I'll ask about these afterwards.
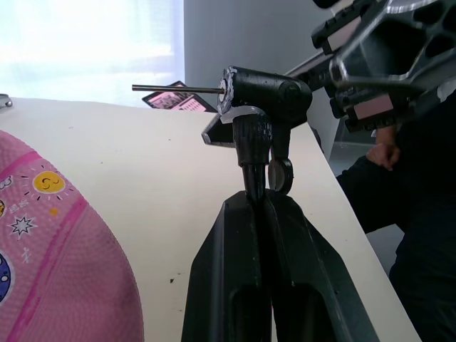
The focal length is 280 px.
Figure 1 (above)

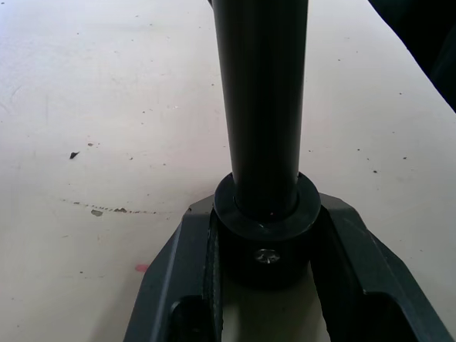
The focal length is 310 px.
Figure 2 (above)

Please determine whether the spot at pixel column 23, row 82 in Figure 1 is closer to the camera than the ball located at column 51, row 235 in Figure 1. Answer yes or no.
no

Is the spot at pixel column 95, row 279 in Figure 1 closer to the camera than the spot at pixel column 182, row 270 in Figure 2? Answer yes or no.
no

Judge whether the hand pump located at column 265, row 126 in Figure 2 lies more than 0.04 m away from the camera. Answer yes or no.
yes

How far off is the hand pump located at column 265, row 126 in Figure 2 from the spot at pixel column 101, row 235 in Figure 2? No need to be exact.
0.07 m

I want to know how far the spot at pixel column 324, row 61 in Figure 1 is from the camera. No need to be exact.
0.14 m

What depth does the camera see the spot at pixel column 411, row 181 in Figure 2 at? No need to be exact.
0.12 m

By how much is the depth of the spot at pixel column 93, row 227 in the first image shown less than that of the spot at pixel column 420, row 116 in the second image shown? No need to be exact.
0.03 m

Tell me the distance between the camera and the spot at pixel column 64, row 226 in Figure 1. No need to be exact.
0.12 m

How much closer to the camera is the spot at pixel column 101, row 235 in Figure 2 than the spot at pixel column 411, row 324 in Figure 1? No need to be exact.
0.10 m

